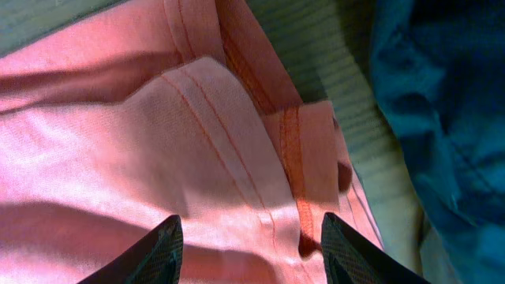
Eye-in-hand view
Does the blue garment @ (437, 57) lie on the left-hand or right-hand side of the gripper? Right, that's it.
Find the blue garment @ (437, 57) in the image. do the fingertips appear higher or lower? In the image, the fingertips appear lower than the blue garment @ (437, 57).
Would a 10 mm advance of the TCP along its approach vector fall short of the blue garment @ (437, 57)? Yes
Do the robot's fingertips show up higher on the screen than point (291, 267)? Yes.
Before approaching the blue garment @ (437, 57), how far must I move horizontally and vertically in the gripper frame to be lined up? Go 65 mm to the right and 61 mm up.
